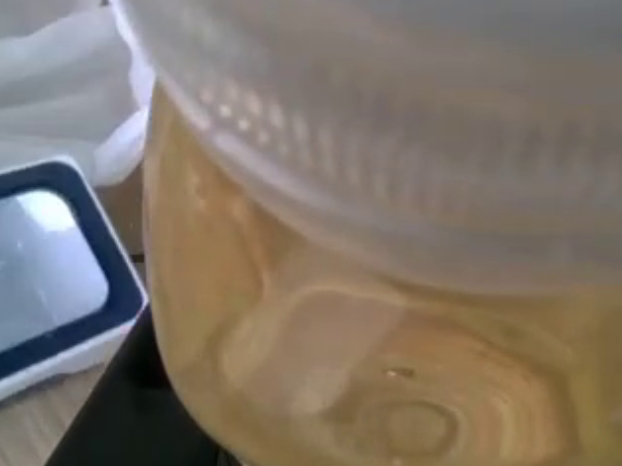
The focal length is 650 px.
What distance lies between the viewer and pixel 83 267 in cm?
30.8

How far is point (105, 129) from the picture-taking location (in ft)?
1.312

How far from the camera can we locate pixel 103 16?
440mm

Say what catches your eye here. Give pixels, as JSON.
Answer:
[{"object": "bottle", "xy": [472, 362]}]

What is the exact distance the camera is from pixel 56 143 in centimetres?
37.3

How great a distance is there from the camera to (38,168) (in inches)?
12.28
